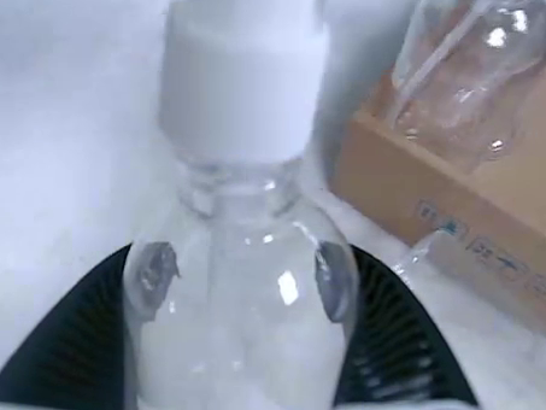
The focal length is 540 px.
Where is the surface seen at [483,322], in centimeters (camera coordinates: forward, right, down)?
(21.3, 8.1, 4.5)

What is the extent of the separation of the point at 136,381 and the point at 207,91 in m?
0.058

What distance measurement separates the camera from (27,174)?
0.251 metres

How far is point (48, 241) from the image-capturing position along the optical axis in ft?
0.759

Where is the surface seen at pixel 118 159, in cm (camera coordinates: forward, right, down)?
(26.0, -7.5, -2.2)

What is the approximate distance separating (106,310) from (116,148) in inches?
6.71

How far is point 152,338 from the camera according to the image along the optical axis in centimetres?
10.2

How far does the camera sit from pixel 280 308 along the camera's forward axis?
10.2 cm

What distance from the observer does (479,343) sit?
0.208m

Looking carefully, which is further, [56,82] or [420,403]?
[56,82]

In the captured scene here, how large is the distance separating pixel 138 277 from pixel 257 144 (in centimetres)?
4.3

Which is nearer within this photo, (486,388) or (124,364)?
(124,364)

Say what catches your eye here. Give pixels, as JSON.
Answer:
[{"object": "capped bottle", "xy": [241, 200]}]

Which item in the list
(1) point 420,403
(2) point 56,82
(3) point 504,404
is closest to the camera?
(1) point 420,403

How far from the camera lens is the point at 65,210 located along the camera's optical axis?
0.789 ft

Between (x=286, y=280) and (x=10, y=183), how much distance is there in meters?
0.192

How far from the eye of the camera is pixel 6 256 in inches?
8.91

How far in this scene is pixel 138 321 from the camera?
10.3cm
